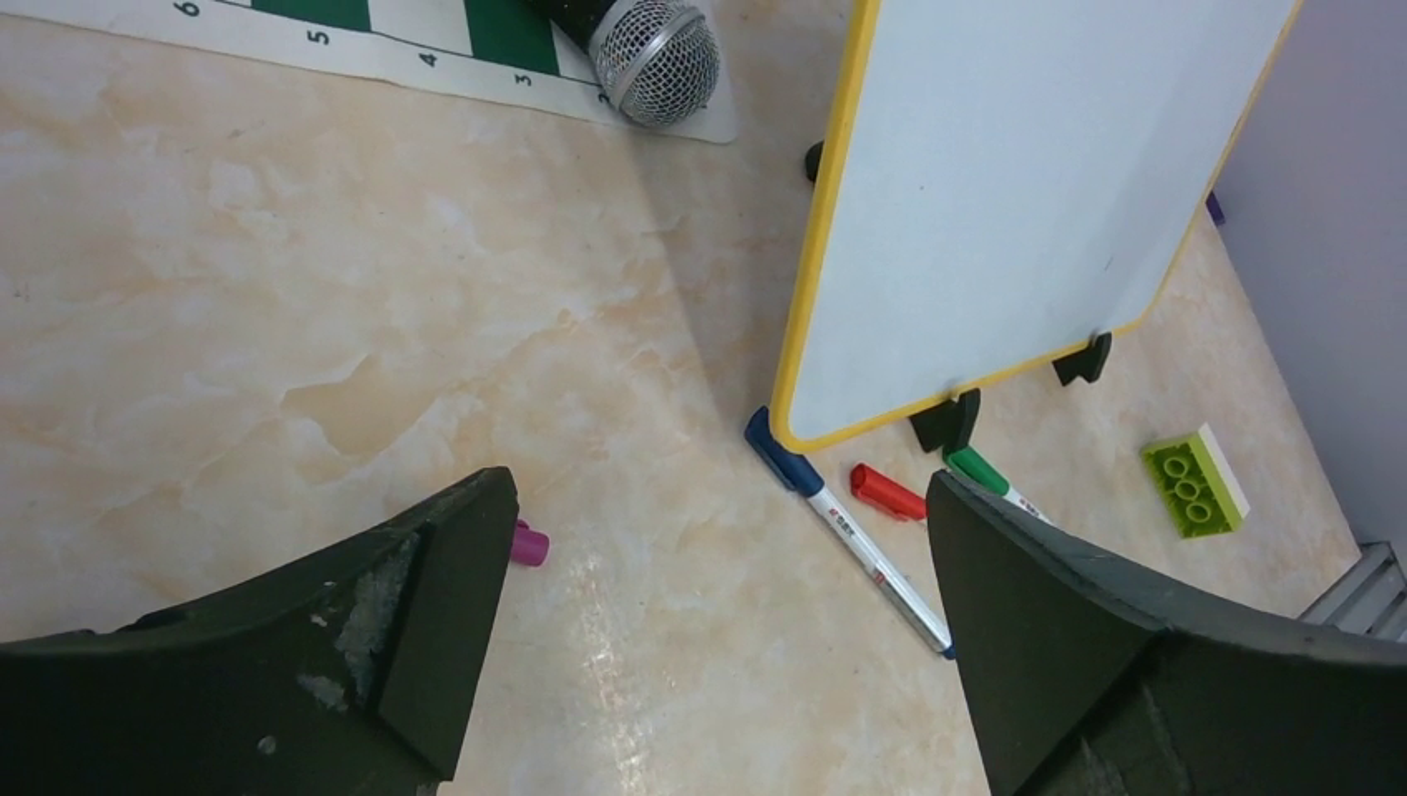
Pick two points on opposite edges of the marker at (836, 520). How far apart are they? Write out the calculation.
Physical size ≈ 13.9 cm
Edges: (752, 418), (950, 659)
Size in the image = √((950 - 752)² + (659 - 418)²) = 312 px
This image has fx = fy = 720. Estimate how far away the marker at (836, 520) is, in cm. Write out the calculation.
Depth = focal length · physical size / size in the image = 720 · 13.9 / 312 = 32.1 cm
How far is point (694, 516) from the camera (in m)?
0.274
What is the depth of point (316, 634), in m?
0.077
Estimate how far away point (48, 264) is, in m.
0.189
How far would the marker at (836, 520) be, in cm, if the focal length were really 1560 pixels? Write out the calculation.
Depth = focal length · physical size / size in the image = 1560 · 13.9 / 312 = 69.5 cm
